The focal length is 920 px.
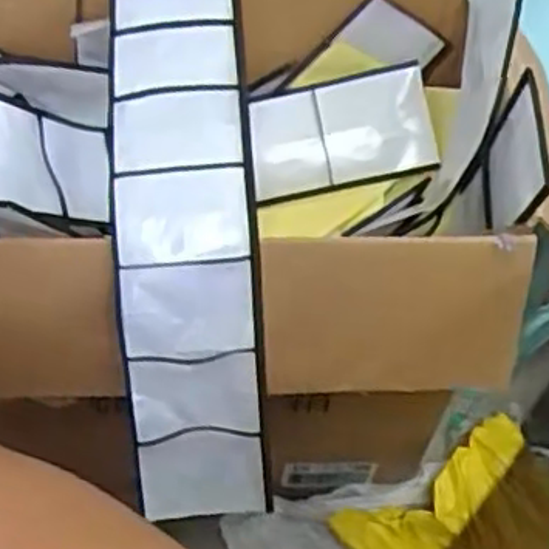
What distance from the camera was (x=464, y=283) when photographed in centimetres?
64.2

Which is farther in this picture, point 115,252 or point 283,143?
point 283,143

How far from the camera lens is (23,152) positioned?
73.6 centimetres

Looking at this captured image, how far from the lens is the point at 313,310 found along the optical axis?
64.6 centimetres

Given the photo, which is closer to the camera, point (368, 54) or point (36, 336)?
point (36, 336)

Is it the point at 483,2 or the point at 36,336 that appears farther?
the point at 483,2

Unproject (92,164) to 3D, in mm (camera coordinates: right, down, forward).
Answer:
(-162, -97, 818)

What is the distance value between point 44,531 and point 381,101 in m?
0.581

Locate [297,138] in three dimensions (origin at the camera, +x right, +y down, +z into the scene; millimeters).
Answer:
(21, -122, 839)

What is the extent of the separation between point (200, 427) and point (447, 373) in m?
0.184

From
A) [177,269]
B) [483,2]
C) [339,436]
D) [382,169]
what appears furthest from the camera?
[339,436]

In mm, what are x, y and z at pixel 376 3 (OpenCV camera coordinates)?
(85, -226, 792)

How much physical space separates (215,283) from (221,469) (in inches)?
5.33

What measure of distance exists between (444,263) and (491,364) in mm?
87

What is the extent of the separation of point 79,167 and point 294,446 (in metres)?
0.355

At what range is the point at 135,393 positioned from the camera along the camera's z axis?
637mm

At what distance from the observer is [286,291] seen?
0.639 metres

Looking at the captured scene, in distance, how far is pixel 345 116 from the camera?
839mm

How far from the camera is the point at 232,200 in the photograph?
2.076ft

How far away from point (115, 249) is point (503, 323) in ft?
0.902

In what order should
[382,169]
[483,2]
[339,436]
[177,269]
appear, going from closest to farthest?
1. [177,269]
2. [483,2]
3. [382,169]
4. [339,436]

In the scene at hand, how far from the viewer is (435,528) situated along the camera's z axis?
3.019 feet

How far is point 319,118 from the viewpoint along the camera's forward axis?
83.9 cm
